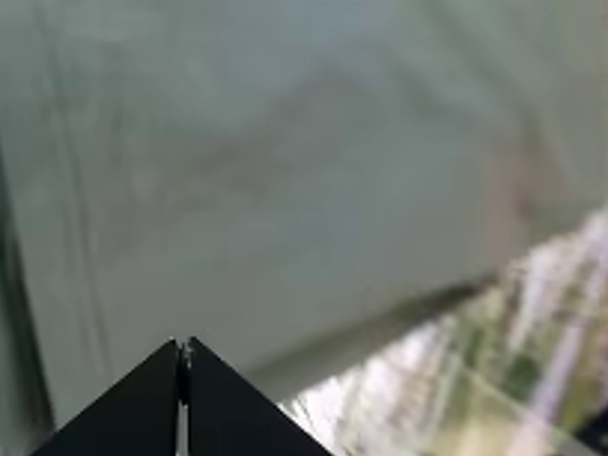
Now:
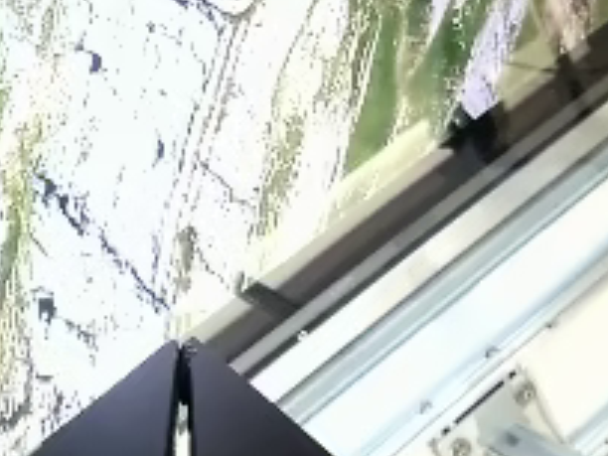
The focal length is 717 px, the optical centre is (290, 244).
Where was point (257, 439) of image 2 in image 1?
on the gripper
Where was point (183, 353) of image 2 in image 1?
on the gripper
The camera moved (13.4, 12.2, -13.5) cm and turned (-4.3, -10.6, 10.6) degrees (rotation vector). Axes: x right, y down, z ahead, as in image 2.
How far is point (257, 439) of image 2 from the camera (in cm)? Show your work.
Same point in image 1: it moves with the camera, so can't triangulate
Depth: about 11.0 cm
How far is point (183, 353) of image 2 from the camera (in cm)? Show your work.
Same point in image 1: it moves with the camera, so can't triangulate
Depth: about 15.1 cm
